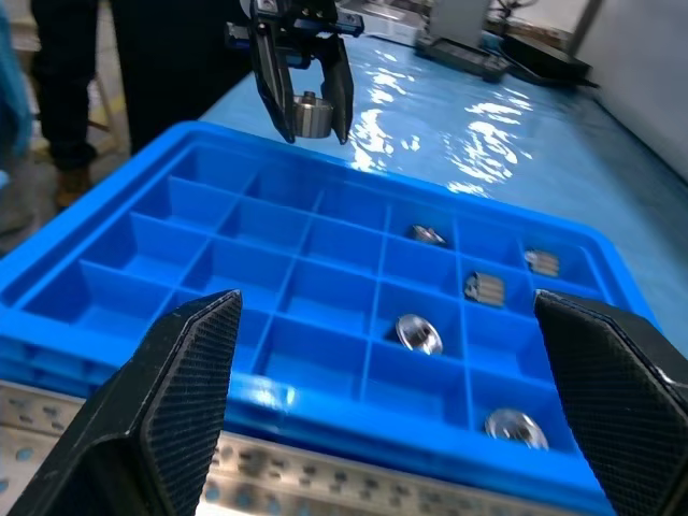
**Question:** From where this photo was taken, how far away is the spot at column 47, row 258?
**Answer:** 210 mm.

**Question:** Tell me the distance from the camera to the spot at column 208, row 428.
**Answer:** 80 mm.

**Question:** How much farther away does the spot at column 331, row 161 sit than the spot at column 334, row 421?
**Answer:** 166 mm.

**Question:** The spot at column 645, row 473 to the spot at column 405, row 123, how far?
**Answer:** 568 mm.

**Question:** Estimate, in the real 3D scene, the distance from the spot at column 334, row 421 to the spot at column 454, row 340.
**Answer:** 115 mm.

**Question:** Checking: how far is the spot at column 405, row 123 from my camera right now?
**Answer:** 586 mm.

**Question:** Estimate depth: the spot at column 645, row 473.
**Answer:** 65 mm.

